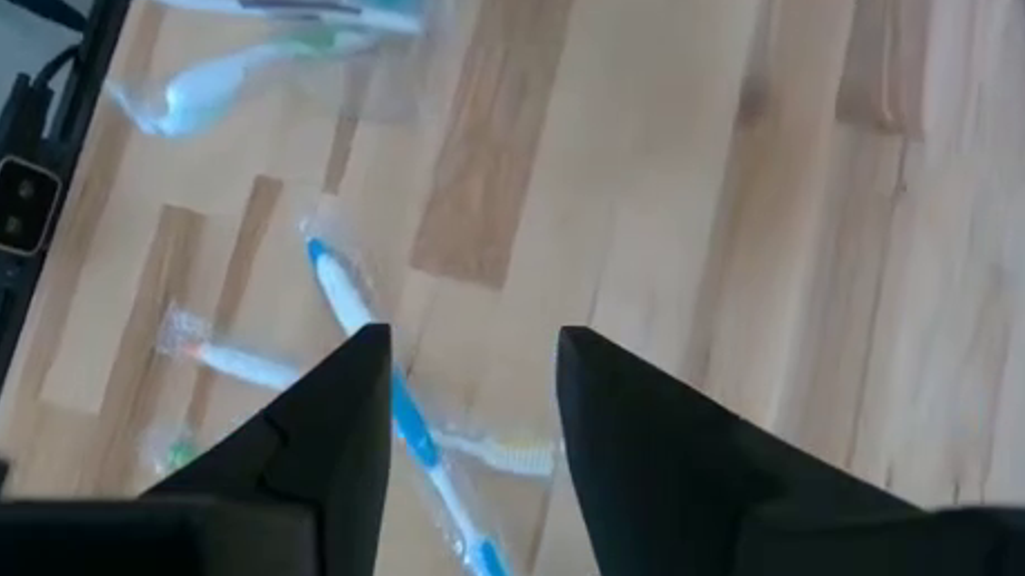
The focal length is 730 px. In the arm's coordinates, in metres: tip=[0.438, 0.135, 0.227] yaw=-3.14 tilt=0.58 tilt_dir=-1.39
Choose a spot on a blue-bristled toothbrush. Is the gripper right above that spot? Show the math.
Blue-bristled toothbrush: pixel (483, 554)
Spot straight below the gripper: (486, 373)
Offset right in the image ≈ -0.002 m
Offset up in the image ≈ -0.076 m
Image right, in the arm's axes = (cos(yaw), sin(yaw)) = (cos(-3.14), sin(-3.14)) = (-1.000, -0.002)
Image up, in the arm's axes = (-sin(yaw), cos(yaw)) = (0.002, -1.000)
Move = offset right · image right + offset up · image up = -0.002 · (-1.000, -0.002) + (-0.076) · (0.002, -1.000) = (0.002, 0.076) m
New position = tip + move = (0.438, 0.135) + (0.002, 0.076) = (0.440, 0.211) m
Length of the move = √(0.002² + 0.076²) = 0.076 m
Lined up (within 0.02 m)? 0.076 ≥ 0.02, so no
